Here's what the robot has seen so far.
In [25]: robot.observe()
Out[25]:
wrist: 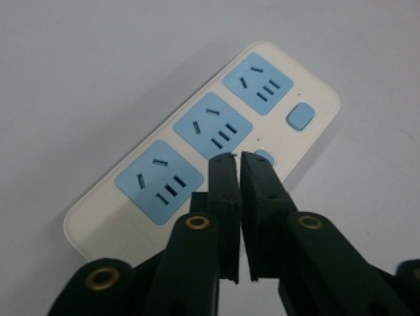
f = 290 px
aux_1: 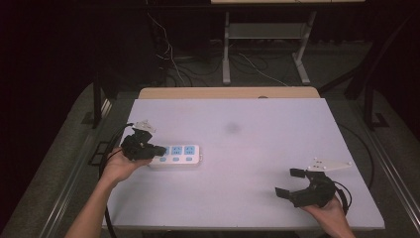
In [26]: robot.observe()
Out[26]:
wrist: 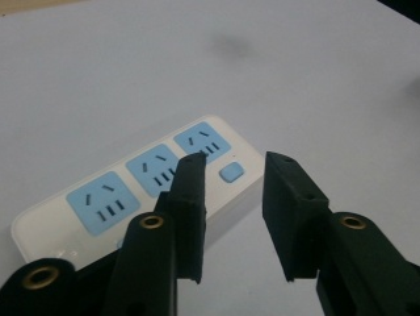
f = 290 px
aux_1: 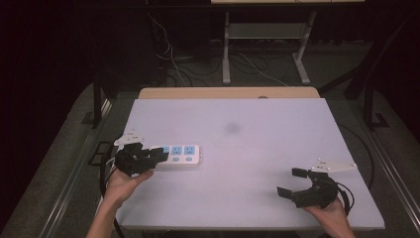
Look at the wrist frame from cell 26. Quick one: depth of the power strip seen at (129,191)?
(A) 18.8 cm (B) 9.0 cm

A

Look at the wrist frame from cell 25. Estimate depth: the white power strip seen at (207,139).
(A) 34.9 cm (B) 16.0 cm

B

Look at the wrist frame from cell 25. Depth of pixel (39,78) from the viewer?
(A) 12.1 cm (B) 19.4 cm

B

